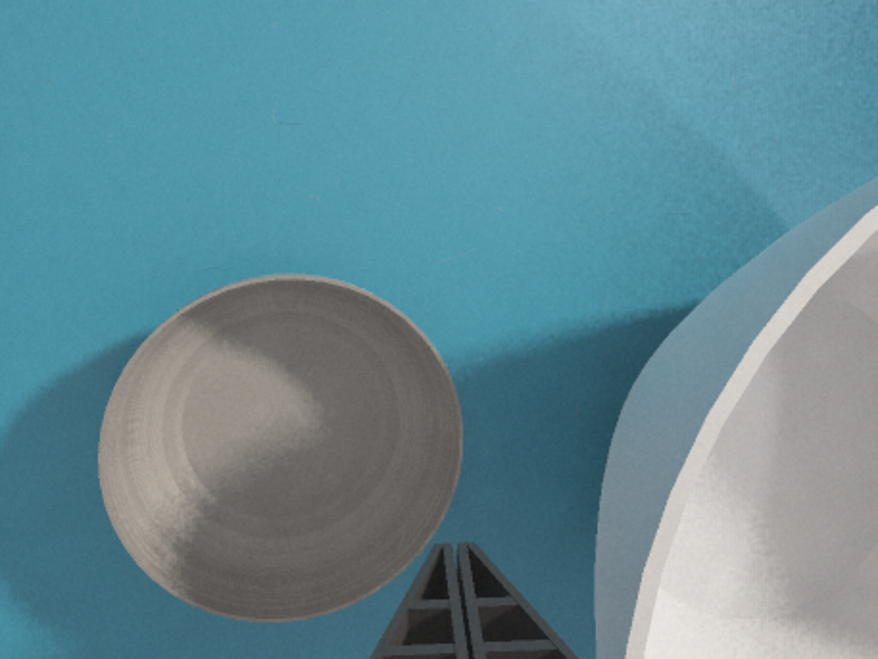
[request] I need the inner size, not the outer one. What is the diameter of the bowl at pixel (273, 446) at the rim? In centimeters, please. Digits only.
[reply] 10
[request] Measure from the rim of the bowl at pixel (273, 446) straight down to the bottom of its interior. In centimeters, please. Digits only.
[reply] 3
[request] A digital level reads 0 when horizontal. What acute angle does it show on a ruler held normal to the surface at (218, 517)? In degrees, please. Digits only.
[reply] 60
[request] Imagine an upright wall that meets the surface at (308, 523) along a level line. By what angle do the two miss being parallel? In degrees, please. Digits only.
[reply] 62
